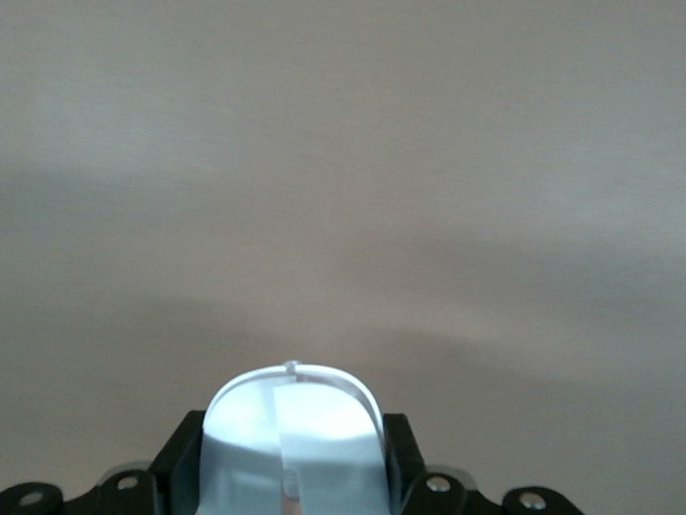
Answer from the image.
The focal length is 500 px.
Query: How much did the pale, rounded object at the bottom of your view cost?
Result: I can't tell its price from the photo.
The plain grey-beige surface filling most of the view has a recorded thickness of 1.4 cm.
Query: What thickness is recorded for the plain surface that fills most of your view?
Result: Its recorded thickness is 1.4 cm.
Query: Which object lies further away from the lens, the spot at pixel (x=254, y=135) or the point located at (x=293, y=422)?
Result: The spot at pixel (x=254, y=135)
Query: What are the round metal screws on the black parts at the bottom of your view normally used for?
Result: Screws like those are normally used to fasten parts together.
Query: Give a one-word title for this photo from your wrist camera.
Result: Gripper
